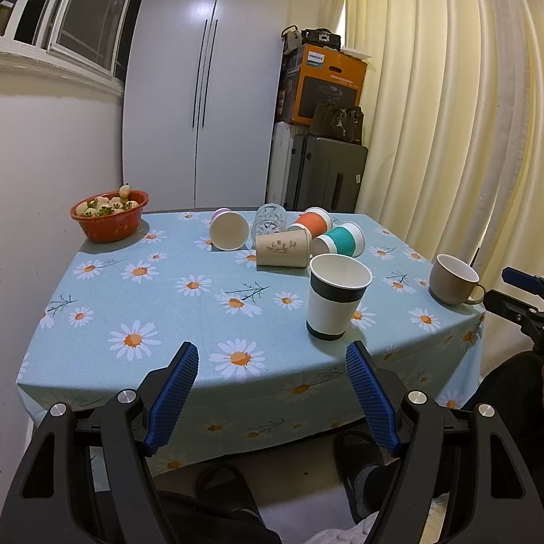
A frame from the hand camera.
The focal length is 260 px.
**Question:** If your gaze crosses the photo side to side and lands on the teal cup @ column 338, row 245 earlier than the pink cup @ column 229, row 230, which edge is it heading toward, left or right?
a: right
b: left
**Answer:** b

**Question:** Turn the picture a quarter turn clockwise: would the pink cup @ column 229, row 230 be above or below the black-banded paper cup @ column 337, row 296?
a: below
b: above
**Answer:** b

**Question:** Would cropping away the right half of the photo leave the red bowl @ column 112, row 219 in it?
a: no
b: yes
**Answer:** b

